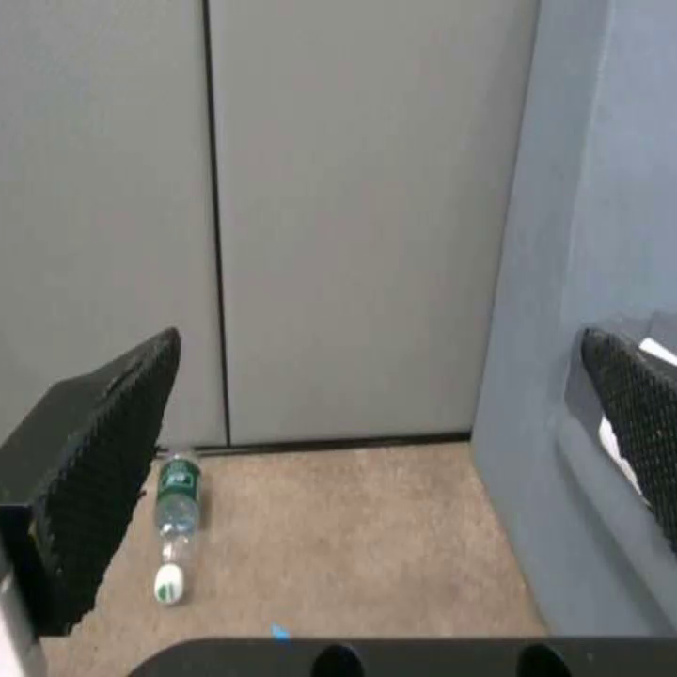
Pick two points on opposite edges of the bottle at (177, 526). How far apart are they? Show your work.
Actual span ≈ 5.2 cm
Edge pixels: (156, 526), (198, 526)
Span in the image = 198 - 156 = 42 px
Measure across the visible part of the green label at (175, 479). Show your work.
Actual span ≈ 5.2 cm
Edge pixels: (159, 479), (200, 480)
Span in the image = sqrt((200 - 159)^2 + (480 - 479)^2) = 41 px
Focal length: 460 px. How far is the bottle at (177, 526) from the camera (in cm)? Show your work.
Depth = focal length * actual span / span in the image = 460 * 5.2 / 42 = 57.0 cm
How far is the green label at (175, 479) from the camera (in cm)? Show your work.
Depth = focal length * actual span / span in the image = 460 * 5.2 / 41 = 58.3 cm
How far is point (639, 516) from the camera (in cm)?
37.7
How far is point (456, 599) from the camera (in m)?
0.56
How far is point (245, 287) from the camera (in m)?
0.63
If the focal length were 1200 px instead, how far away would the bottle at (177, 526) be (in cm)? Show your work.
Depth = focal length * actual span / span in the image = 1200 * 5.2 / 42 = 148.6 cm
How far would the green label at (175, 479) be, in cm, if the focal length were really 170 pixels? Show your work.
Depth = focal length * actual span / span in the image = 170 * 5.2 / 41 = 21.6 cm
